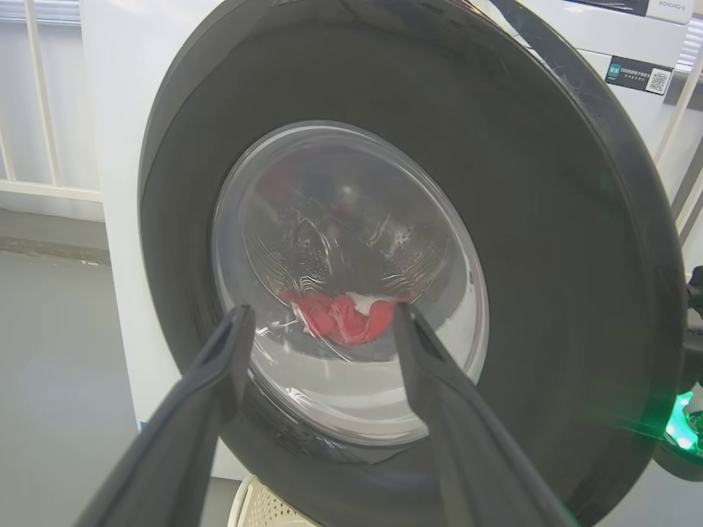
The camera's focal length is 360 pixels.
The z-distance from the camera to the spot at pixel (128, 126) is 369 mm.
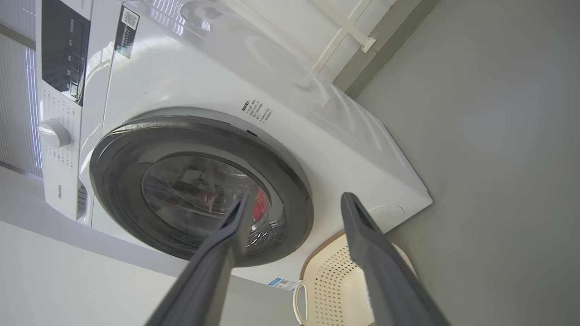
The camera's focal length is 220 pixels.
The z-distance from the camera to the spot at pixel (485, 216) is 434 mm.
